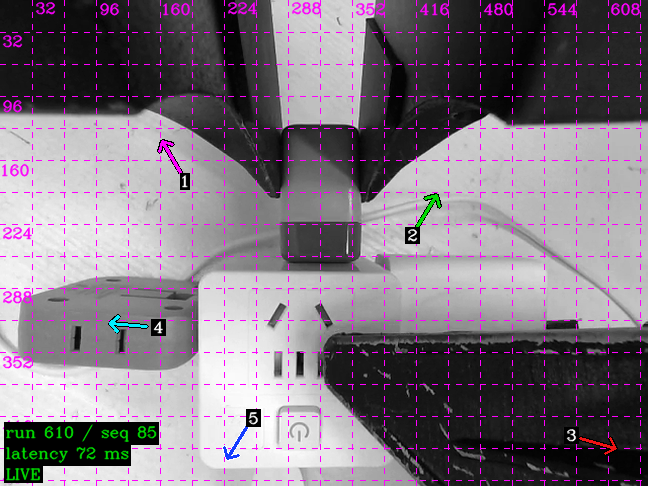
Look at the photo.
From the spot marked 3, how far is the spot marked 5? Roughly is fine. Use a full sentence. The segment joining the spot marked 3 and the spot marked 5 has a length of 0.09 m.
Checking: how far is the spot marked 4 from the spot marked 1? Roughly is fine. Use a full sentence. The distance of the spot marked 4 from the spot marked 1 is about 0.11 m.
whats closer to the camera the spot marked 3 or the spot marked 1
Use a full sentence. Of the spot marked 3 and the spot marked 1, the camera is closer to the spot marked 3.
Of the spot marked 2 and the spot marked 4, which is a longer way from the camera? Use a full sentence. Of the pair the spot marked 2 and the spot marked 4, the one farther out is the spot marked 2.
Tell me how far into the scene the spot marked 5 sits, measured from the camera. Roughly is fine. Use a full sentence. The range from the camera to the spot marked 5 is 0.11 m.
